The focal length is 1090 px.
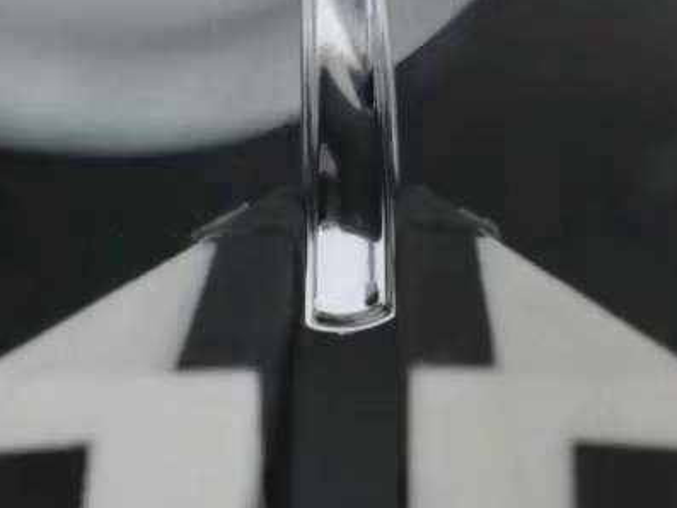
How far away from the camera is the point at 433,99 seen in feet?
0.906

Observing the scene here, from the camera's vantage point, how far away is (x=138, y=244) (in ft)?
0.787

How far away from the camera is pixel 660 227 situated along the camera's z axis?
0.309 m

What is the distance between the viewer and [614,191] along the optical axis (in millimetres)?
302

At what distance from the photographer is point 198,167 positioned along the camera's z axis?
0.246m

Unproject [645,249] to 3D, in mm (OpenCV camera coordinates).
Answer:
(86, -1, 306)

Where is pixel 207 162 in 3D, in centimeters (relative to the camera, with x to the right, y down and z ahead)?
(-3.0, -2.1, 24.7)

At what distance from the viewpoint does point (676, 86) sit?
314 millimetres

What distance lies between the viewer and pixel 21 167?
228mm

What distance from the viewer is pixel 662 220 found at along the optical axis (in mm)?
309

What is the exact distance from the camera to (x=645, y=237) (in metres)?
0.306

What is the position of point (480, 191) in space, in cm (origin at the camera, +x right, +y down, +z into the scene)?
(3.7, -1.6, 28.2)
